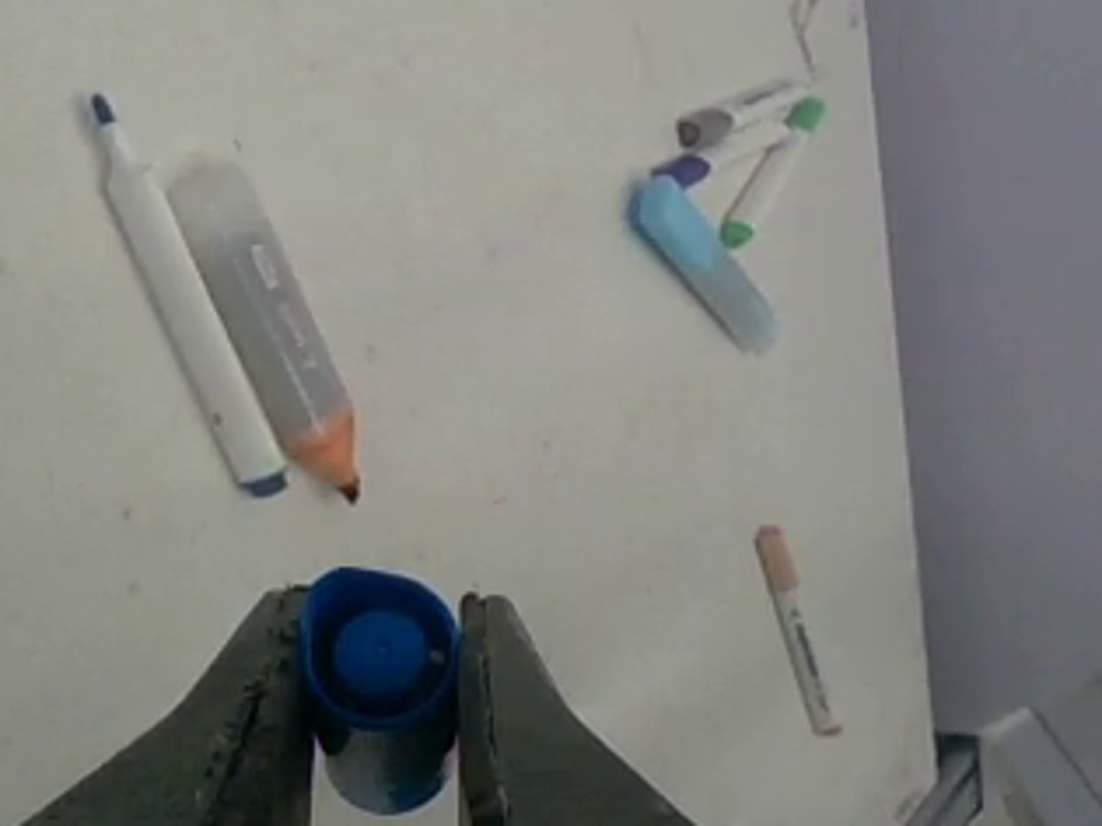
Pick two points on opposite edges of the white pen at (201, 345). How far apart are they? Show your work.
Actual span ≈ 11.1 cm
Opposite edges: (91, 100), (269, 496)
Apparent span = sqrt((269 - 91)^2 + (496 - 100)^2) = 434 px
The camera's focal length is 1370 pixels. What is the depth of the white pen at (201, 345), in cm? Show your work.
Distance from the camera = focal length * actual span / apparent span = 1370 * 11.1 / 434 = 35.0 cm
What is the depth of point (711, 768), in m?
0.579
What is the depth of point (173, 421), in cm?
34.7
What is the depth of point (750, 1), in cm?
63.7
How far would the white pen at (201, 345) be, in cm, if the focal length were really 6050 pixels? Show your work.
Distance from the camera = focal length * actual span / apparent span = 6050 * 11.1 / 434 = 154.7 cm
